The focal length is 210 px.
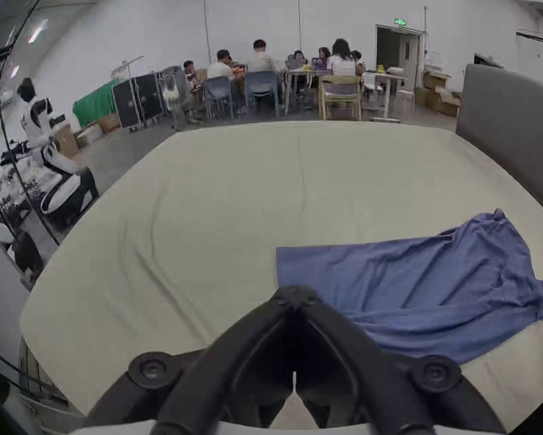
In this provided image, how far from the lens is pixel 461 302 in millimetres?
256

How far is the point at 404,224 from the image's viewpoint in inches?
17.34

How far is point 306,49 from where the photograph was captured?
408.7cm

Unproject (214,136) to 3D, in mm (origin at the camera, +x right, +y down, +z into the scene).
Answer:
(-336, -457, 1101)

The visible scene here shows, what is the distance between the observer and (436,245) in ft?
1.190

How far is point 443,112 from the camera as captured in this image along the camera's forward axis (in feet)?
10.812

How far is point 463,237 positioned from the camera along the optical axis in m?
0.357

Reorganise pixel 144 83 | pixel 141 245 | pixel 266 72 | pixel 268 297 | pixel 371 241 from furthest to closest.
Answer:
pixel 144 83, pixel 266 72, pixel 141 245, pixel 371 241, pixel 268 297

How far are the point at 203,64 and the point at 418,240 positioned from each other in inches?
255.40

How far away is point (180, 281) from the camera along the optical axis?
0.403 meters

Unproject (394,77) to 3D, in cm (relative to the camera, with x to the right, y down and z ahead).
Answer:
(166.8, -193.2, 204.5)

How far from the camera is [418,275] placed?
1.074ft

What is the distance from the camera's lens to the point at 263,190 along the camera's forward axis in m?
0.616

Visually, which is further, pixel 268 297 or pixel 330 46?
pixel 330 46

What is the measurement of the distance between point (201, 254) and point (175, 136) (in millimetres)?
1131

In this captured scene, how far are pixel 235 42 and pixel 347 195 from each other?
19.484 ft

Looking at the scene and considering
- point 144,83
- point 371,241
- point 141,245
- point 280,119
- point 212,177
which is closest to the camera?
point 371,241

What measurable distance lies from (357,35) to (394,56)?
1.580 meters

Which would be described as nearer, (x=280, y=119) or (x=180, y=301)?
(x=180, y=301)

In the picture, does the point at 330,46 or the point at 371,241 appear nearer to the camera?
the point at 371,241

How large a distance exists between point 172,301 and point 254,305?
0.550 feet

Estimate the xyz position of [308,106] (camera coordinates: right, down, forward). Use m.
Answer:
(0.671, -2.131, 3.524)

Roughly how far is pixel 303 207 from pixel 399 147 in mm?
620
